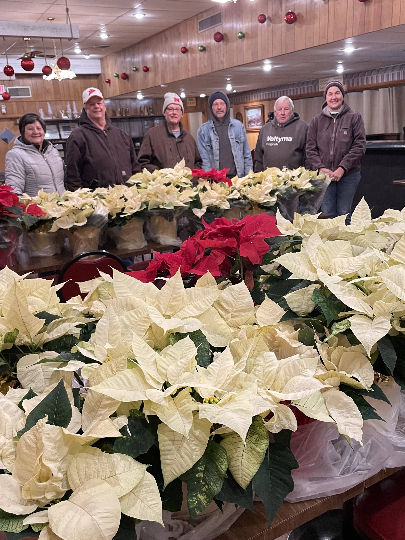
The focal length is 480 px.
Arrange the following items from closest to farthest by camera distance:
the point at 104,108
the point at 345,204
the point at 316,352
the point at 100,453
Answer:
the point at 100,453 < the point at 316,352 < the point at 104,108 < the point at 345,204

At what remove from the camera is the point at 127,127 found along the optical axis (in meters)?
10.1

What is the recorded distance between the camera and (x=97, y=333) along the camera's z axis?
829 millimetres

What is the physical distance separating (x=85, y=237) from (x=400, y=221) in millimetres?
1658

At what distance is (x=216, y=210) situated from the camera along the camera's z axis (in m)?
2.67

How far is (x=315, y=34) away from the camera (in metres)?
5.24

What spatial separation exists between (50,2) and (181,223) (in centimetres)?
443

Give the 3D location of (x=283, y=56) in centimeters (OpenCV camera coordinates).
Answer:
(98, -258, 586)

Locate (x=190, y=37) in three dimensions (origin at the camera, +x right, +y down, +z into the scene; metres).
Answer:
(-0.17, -3.50, 7.35)

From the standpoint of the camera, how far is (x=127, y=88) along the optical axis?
971 cm

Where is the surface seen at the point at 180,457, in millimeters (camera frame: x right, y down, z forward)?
(-29, 250, 641)

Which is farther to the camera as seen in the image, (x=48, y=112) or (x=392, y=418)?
(x=48, y=112)

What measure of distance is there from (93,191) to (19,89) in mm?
8734

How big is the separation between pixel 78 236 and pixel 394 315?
1931 mm

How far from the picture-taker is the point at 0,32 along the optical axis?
22.7 feet

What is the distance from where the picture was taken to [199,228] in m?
2.92

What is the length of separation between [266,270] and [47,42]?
326 inches

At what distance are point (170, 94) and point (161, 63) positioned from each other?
4277 mm

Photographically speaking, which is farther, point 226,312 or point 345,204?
point 345,204

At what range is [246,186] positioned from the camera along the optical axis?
2.96 m

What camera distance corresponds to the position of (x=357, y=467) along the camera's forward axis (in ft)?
2.91

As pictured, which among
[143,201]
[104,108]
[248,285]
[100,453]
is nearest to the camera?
[100,453]

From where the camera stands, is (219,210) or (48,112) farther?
(48,112)
